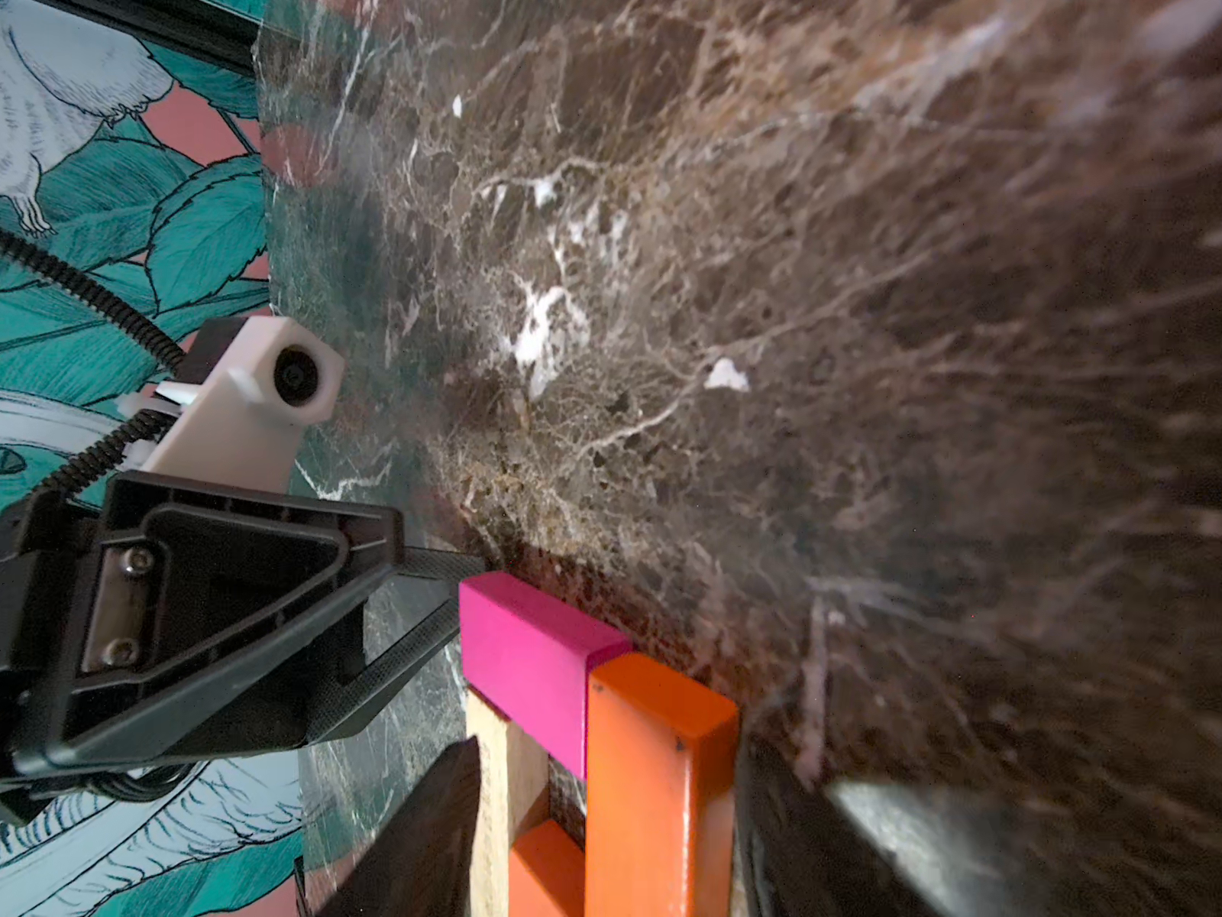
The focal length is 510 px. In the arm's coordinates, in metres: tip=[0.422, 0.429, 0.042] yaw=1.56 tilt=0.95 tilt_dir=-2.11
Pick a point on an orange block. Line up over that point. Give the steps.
Orange block: at (656, 763)
Going straight down, the gripper lands at: (634, 750)
Error right in the image ≈ 0.005 m
Error up in the image ≈ 0.000 m
Image right, in the arm's axes = (cos(yaw), sin(yaw)) = (cos(1.56), sin(1.56)) = (0.011, 1.000)
Image up, in the arm's axes = (-sin(yaw), cos(yaw)) = (-1.000, 0.011)
Move = error right * image right + error up * image up = 0.005 * (0.011, 1.000) + 0.000 * (-1.000, 0.011) = (0.000, 0.005) m
Goal = tip + move = (0.422, 0.429) + (0.000, 0.005) = (0.422, 0.434) m
Length of the move = sqrt(0.000^2 + 0.005^2) = 0.005 m
Lined up before moving (within 0.02 m)? 0.005 < 0.02, so yes
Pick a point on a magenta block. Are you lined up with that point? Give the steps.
Magenta block: at (534, 659)
Going straight down, the gripper lands at: (634, 750)
Error right in the image ≈ -0.034 m
Error up in the image ≈ 0.007 m
Image right, in the arm's axes = (cos(yaw), sin(yaw)) = (cos(1.56), sin(1.56)) = (0.011, 1.000)
Image up, in the arm's axes = (-sin(yaw), cos(yaw)) = (-1.000, 0.011)
Move = error right * image right + error up * image up = -0.034 * (0.011, 1.000) + 0.007 * (-1.000, 0.011) = (-0.007, -0.034) m
Goal = tip + move = (0.422, 0.429) + (-0.007, -0.034) = (0.415, 0.395) m
Length of the move = sqrt((-0.007)^2 + (-0.034)^2) = 0.035 m
Lined up (within 0.02 m)? 0.035 >= 0.02, so no
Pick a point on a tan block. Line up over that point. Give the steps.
Tan block: at (502, 778)
Going straight down, the gripper lands at: (634, 750)
Error right in the image ≈ -0.054 m
Error up in the image ≈ -0.032 m
Image right, in the arm's axes = (cos(yaw), sin(yaw)) = (cos(1.56), sin(1.56)) = (0.011, 1.000)
Image up, in the arm's axes = (-sin(yaw), cos(yaw)) = (-1.000, 0.011)
Move = error right * image right + error up * image up = -0.054 * (0.011, 1.000) + (-0.032) * (-1.000, 0.011) = (0.031, -0.054) m
Goal = tip + move = (0.422, 0.429) + (0.031, -0.054) = (0.453, 0.375) m
Length of the move = sqrt(0.031^2 + (-0.054)^2) = 0.062 m
Lined up before moving (within 0.02 m)? 0.062 >= 0.02, so no
